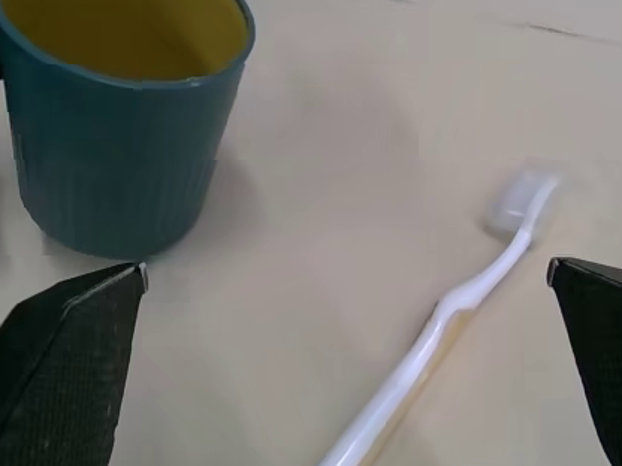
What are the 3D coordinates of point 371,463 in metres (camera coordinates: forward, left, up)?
(0.173, -0.018, -0.068)

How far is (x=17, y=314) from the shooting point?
75 millimetres

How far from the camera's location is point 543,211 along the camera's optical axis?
227mm

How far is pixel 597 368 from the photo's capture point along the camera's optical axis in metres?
0.09

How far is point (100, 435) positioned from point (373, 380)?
0.399 ft

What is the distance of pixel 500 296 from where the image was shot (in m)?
0.21

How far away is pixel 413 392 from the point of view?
0.18m

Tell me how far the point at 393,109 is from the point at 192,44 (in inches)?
4.04

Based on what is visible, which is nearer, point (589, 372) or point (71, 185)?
point (589, 372)

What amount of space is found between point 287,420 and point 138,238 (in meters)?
0.08

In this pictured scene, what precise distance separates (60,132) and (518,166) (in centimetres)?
17.4

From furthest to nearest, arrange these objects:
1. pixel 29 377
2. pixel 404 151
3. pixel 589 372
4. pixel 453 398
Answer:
pixel 404 151 > pixel 453 398 > pixel 589 372 > pixel 29 377

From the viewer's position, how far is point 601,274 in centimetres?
8.9

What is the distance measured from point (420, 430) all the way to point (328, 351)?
40mm

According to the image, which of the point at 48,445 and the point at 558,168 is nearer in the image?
the point at 48,445

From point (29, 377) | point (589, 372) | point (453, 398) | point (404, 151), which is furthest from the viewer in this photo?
point (404, 151)

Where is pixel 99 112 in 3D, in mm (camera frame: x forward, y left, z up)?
(163, 58, 33)

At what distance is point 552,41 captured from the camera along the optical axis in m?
0.30

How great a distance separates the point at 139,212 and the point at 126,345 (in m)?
0.11

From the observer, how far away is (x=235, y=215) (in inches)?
9.44

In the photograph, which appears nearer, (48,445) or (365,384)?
(48,445)

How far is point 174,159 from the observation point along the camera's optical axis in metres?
0.19

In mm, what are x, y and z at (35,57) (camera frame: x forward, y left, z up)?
(154, 72, 46)
